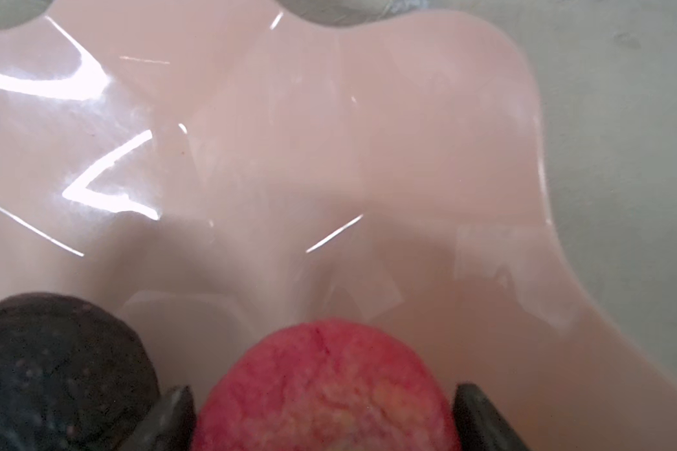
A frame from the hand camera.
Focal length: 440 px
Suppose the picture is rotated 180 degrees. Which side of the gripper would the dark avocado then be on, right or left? Right
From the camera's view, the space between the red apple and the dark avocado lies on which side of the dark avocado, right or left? Right
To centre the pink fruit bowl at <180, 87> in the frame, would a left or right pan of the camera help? Left
